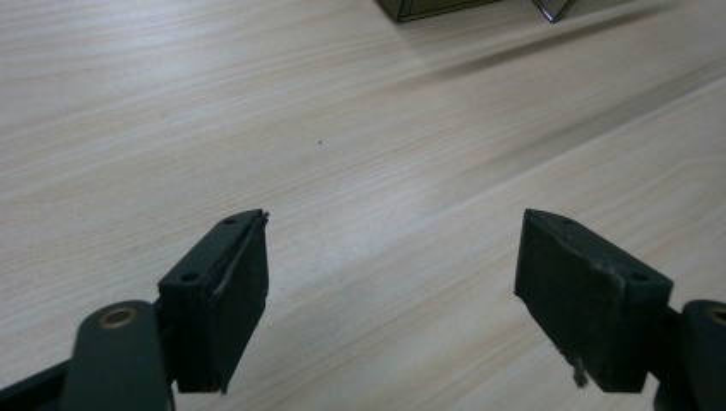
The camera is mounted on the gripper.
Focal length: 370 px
Query: How far away does pixel 389,177 sit from the point where this was shot? Report lengths in inches.
Result: around 7.0 in
Query: Depth of pixel 107,288 from the viewer? Report lengths in inches.
Result: around 5.3 in
Query: i need the depth for pixel 52,223
Report lengths in inches.
Result: around 5.6 in
Query: Estimate the real-world distance between pixel 526,21 and pixel 91,386. Report lengths in inches.
Result: around 11.7 in
Query: Using depth, how far is pixel 107,288 from pixel 389,177? Report lengths in inches.
Result: around 4.8 in
Query: What is the distance between the camera and pixel 324,290? Report lengths in inches.
Result: around 5.8 in
Query: Now determine: pixel 69,103 or pixel 91,386, which is farther from the camera?
Result: pixel 69,103
